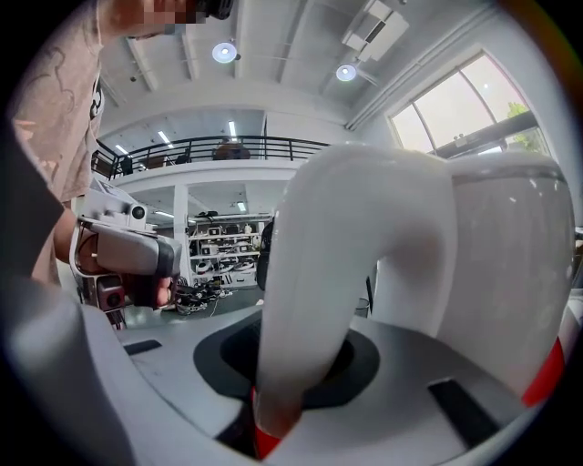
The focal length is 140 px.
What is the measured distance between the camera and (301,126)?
347.0 centimetres

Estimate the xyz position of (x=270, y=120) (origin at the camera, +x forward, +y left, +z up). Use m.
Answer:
(3.302, 0.654, 3.173)

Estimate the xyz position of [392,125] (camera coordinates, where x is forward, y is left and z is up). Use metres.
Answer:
(2.891, -2.909, 3.096)

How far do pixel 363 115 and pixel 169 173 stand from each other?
5.362m

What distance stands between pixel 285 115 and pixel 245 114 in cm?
144.7

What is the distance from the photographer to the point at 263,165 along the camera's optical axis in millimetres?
2778

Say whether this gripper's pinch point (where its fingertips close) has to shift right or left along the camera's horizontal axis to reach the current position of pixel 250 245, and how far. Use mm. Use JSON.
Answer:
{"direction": "left", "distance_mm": 917}

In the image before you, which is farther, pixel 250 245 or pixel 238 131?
pixel 238 131

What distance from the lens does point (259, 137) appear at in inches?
115.93

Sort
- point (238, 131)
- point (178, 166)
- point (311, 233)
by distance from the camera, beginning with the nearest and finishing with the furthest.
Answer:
point (311, 233) < point (178, 166) < point (238, 131)

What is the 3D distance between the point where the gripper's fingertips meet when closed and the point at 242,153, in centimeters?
372.6

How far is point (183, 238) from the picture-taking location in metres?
2.262

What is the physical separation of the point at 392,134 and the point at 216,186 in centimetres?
490.0

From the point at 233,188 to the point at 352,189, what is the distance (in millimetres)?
3929

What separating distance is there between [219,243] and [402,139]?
5.601 m

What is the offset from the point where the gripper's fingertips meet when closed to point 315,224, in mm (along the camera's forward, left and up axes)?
(4, -26, 58)

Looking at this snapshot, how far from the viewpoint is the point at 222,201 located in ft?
14.176

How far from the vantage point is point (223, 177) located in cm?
260.0

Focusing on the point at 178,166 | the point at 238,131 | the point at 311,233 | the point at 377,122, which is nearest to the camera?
the point at 311,233

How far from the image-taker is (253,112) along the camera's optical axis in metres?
3.589

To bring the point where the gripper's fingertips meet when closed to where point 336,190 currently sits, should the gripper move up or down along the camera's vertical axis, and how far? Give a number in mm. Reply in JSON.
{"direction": "up", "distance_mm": 87}

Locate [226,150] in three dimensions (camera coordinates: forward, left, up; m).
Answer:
(2.881, 1.621, 1.956)

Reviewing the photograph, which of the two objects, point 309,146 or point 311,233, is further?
point 309,146

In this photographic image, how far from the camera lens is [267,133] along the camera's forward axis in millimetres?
3288

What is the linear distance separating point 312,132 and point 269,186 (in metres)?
2.191

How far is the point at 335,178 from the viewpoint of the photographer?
4.37 inches
